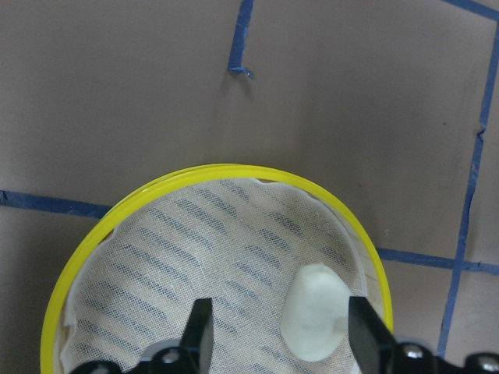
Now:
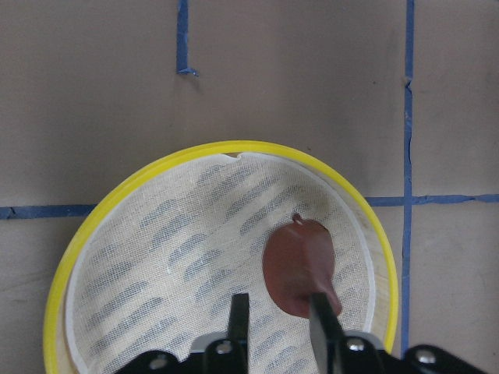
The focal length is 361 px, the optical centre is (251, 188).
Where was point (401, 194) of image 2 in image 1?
[453, 256]
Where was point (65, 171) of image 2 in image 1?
[76, 160]
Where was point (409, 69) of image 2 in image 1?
[485, 116]
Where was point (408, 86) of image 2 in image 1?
[480, 135]
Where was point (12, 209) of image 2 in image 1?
[4, 193]
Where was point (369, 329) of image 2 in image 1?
out of view
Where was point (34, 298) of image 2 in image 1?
[8, 304]
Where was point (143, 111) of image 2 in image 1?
[180, 107]
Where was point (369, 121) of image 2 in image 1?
[431, 166]
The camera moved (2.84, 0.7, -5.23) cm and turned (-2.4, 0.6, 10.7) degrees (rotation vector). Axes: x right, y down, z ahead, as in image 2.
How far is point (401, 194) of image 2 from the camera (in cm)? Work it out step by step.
Same point in image 1: (453, 256)
Lens distortion: small
Corrected for the turn = (453, 256) rotated by (2.4, -0.6, -10.7) degrees = (455, 202)
Disparity in x = 455 - 401 = 54 px
Pixels from centre = 455 - 251 = 204 px
Depth = (focal length * move right - pixels from centre * move ahead) / disparity = (361 * 2.84 - 204 * (-5.23)) / 54 = (1025.24 - (-1066.92)) / 54 = 2092.16 / 54 = 38.7 cm
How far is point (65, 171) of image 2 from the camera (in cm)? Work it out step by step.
Same point in image 1: (76, 160)
Lens distortion: small
Corrected for the turn = (76, 160) rotated by (2.4, -0.6, -10.7) degrees = (67, 178)
Disparity in y = 178 - 171 = 7 px, too small to triangulate
Depth ≈ 30.2 cm
